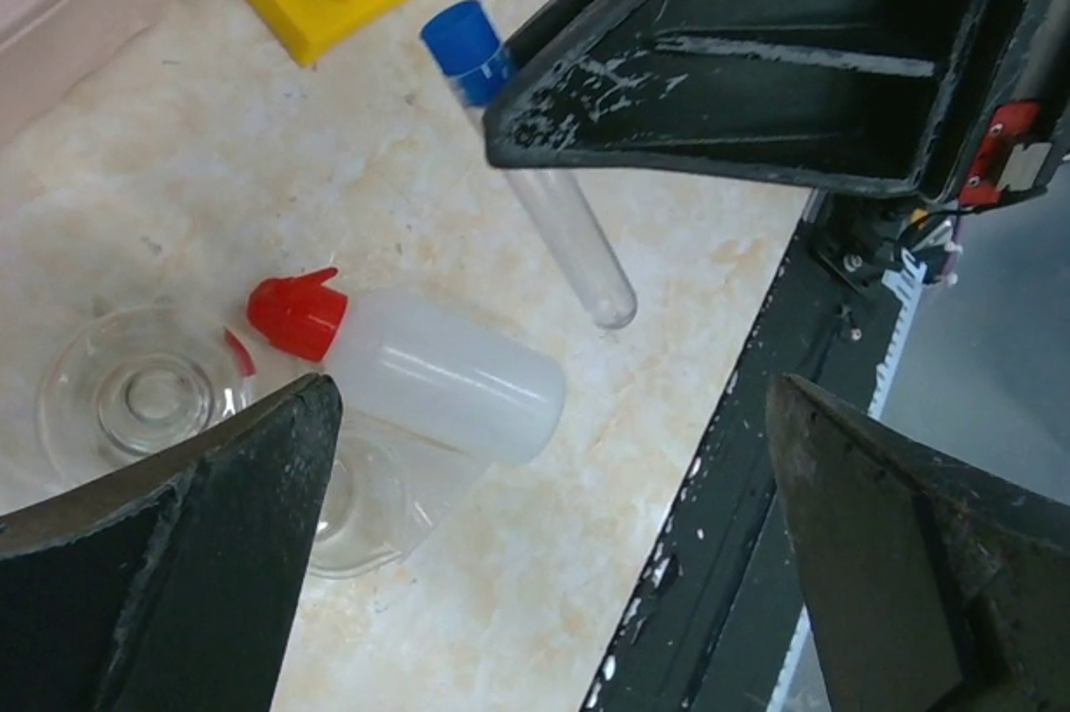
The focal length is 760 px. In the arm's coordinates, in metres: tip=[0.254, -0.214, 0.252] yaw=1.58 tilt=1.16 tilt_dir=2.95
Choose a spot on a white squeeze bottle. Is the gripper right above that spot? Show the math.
White squeeze bottle: pixel (431, 375)
Where the gripper would land: (336, 447)
Offset right in the picture ≈ 0.032 m
Offset up in the picture ≈ 0.031 m
Picture right, in the arm's axes = (cos(yaw), sin(yaw)) = (cos(1.58), sin(1.58)) = (-0.009, 1.000)
Picture up, in the arm's axes = (-sin(yaw), cos(yaw)) = (-1.000, -0.009)
Move = offset right * picture right + offset up * picture up = 0.032 * (-0.009, 1.000) + 0.031 * (-1.000, -0.009) = (-0.031, 0.032) m
Target = tip + move = (0.254, -0.214) + (-0.031, 0.032) = (0.223, -0.182) m
Length of the move = sqrt((-0.031)^2 + 0.032^2) = 0.045 m
Lined up (within 0.02 m)? 0.045 >= 0.02, so no
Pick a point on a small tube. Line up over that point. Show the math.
Small tube: pixel (462, 40)
Where the gripper would land: (336, 447)
Offset right in the picture ≈ -0.027 m, after correcting for the viewing angle (in raw pixels, the point is right of the landing spot)
Offset up in the picture ≈ 0.057 m
Picture right, in the arm's axes = (cos(yaw), sin(yaw)) = (cos(1.58), sin(1.58)) = (-0.009, 1.000)
Picture up, in the arm's axes = (-sin(yaw), cos(yaw)) = (-1.000, -0.009)
Move = offset right * picture right + offset up * picture up = -0.027 * (-0.009, 1.000) + 0.057 * (-1.000, -0.009) = (-0.057, -0.028) m
Target = tip + move = (0.254, -0.214) + (-0.057, -0.028) = (0.197, -0.242) m
Length of the move = sqrt((-0.057)^2 + (-0.028)^2) = 0.064 m
Lined up already (within 0.02 m)? 0.064 >= 0.02, so no
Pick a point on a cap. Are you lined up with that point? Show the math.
Cap: pixel (298, 307)
Where the gripper would land: (336, 447)
Offset right in the picture ≈ -0.027 m
Offset up in the picture ≈ 0.056 m
Picture right, in the arm's axes = (cos(yaw), sin(yaw)) = (cos(1.58), sin(1.58)) = (-0.009, 1.000)
Picture up, in the arm's axes = (-sin(yaw), cos(yaw)) = (-1.000, -0.009)
Move = offset right * picture right + offset up * picture up = -0.027 * (-0.009, 1.000) + 0.056 * (-1.000, -0.009) = (-0.056, -0.028) m
Target = tip + move = (0.254, -0.214) + (-0.056, -0.028) = (0.198, -0.242) m
Length of the move = sqrt((-0.056)^2 + (-0.028)^2) = 0.063 m
Lined up (within 0.02 m)? 0.063 >= 0.02, so no
